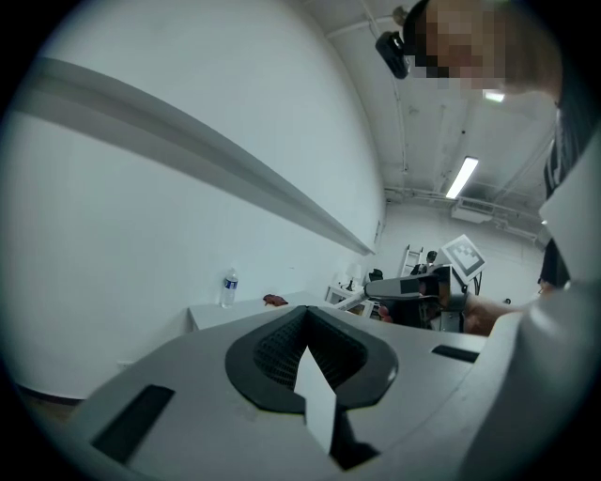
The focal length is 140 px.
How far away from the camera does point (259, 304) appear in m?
0.787

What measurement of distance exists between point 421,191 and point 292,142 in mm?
3221

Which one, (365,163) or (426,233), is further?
(426,233)

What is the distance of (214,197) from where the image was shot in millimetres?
524

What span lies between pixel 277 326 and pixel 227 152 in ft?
2.048

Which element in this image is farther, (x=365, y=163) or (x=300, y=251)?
(x=365, y=163)

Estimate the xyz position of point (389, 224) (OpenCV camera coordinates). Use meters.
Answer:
(2.335, -0.379, 3.444)

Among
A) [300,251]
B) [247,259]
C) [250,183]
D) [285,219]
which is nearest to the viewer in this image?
[250,183]

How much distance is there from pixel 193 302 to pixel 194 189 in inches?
19.87

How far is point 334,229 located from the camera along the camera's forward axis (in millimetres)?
1472

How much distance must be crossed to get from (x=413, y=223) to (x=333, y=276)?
9.715ft

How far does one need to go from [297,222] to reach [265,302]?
1.883ft

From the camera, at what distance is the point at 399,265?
10.329ft

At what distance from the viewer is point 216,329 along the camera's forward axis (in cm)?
6.7

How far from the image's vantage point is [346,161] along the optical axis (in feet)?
3.530

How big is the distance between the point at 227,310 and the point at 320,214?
88.5 cm

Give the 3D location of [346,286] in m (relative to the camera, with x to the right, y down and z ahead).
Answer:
(0.582, 0.623, 1.780)

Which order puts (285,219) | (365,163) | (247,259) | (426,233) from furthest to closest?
(426,233) > (365,163) > (285,219) > (247,259)

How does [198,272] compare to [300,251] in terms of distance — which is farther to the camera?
[300,251]

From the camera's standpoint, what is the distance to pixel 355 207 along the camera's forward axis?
55.87 inches

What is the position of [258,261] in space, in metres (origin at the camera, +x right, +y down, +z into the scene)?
(-0.250, 0.130, 0.791)

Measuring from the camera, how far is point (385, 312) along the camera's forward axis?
0.189 m

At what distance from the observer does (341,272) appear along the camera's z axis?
6.488 ft
